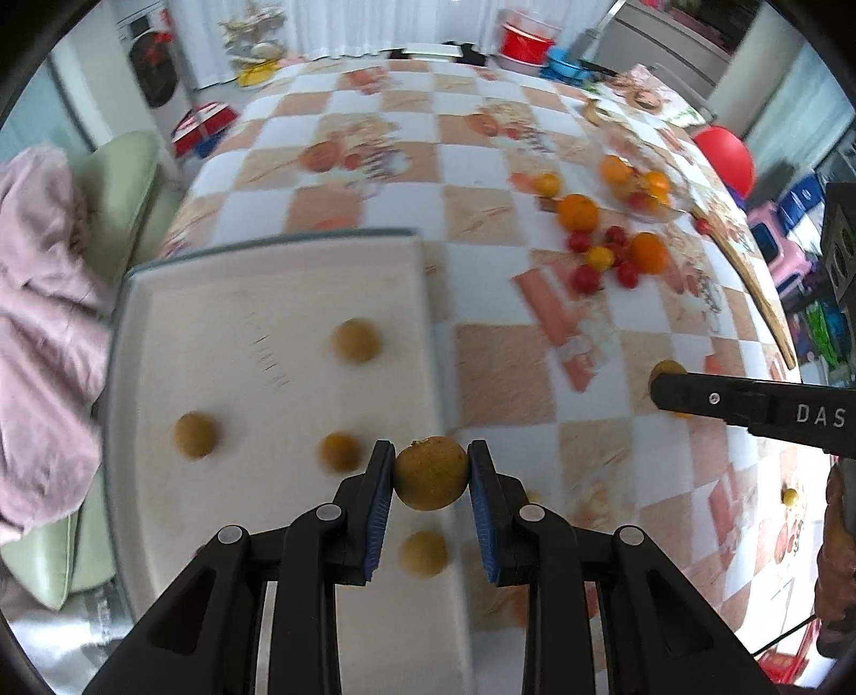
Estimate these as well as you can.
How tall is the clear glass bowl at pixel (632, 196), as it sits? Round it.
5 cm.

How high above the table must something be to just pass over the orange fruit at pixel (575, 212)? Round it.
3 cm.

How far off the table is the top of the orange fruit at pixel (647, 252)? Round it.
3 cm.

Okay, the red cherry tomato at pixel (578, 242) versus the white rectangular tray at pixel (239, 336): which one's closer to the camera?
The white rectangular tray.

